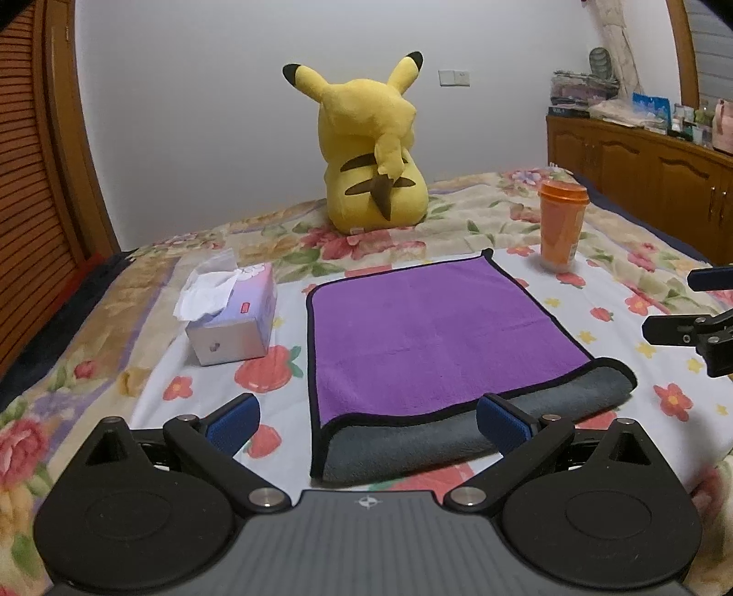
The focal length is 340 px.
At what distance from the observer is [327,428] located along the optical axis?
24.5 centimetres

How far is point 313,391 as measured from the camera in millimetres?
327

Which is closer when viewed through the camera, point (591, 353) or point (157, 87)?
point (591, 353)

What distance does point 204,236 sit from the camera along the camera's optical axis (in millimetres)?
882

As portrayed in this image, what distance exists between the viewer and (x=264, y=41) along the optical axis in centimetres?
117.6

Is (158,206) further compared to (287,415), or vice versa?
(158,206)

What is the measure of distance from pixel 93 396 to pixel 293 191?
58.69 inches

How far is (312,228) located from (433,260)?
39.2 centimetres

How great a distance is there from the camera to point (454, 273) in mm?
499

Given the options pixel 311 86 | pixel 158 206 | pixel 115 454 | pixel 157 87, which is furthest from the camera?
pixel 158 206

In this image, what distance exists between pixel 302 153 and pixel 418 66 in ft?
3.174

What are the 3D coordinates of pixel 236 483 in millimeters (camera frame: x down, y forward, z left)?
(36, 63, 29)

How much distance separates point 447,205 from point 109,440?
2.913 feet

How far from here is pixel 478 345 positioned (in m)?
0.357

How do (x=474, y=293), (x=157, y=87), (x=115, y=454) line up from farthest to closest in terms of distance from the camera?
(x=157, y=87)
(x=474, y=293)
(x=115, y=454)

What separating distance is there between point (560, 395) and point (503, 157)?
72.71 inches

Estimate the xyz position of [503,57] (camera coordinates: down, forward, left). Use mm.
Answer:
(-1433, 1364, -739)

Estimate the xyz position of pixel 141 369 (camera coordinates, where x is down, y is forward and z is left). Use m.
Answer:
(0.075, 0.411, 0.331)

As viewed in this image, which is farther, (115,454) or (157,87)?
(157,87)

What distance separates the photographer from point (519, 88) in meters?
1.471

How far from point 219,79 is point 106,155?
0.741m

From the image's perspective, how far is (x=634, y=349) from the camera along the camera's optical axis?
31.1cm

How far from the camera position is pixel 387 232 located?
709 mm
